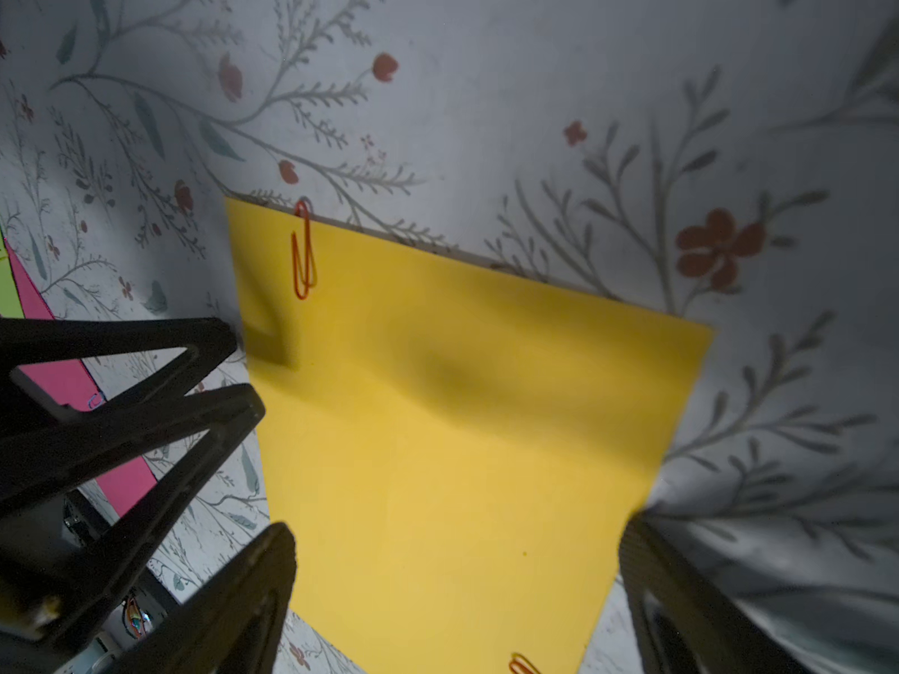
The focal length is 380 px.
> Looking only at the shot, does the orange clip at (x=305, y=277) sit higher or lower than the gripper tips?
higher
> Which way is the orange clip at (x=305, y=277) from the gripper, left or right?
left
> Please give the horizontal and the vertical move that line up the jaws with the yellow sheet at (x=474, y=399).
0.2cm to the right; 2.5cm up
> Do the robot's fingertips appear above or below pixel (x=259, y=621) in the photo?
above
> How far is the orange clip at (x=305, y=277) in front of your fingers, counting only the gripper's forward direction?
approx. 5.4cm
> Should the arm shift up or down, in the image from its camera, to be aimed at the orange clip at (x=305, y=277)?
up
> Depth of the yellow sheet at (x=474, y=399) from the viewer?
approx. 10.5cm
